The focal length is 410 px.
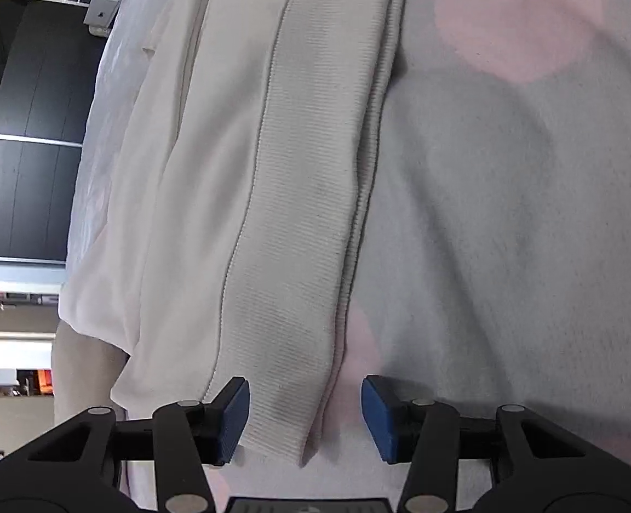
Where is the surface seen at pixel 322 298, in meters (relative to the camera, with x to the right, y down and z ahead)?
(0.003, 0.017, 0.162)

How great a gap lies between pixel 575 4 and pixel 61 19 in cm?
270.2

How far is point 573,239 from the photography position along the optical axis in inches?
3.84

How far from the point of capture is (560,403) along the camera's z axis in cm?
9.4

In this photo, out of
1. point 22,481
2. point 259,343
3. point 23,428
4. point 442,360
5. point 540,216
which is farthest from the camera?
point 23,428

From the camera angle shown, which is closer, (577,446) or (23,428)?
(577,446)

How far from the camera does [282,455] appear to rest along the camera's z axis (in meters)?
0.163

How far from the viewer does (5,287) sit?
1.912m

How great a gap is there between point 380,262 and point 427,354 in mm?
39

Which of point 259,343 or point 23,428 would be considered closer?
point 259,343

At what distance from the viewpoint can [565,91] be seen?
0.329 feet

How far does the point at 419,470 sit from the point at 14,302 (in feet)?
15.612

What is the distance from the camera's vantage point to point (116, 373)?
15.08 inches

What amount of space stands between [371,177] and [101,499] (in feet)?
0.449

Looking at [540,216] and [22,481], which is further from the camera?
[540,216]

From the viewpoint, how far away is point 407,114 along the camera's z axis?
142 mm

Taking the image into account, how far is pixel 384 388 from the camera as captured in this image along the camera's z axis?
12.2cm

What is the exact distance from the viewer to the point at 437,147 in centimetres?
13.2

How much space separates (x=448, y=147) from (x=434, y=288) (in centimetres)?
4.8

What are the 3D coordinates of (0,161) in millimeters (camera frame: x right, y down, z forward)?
(-1818, -591, 1805)

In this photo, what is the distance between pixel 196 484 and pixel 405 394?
0.092 metres

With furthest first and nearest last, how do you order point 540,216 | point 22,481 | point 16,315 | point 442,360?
1. point 16,315
2. point 442,360
3. point 540,216
4. point 22,481

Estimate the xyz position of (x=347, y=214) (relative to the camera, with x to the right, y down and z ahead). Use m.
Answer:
(0.012, -0.016, 0.157)
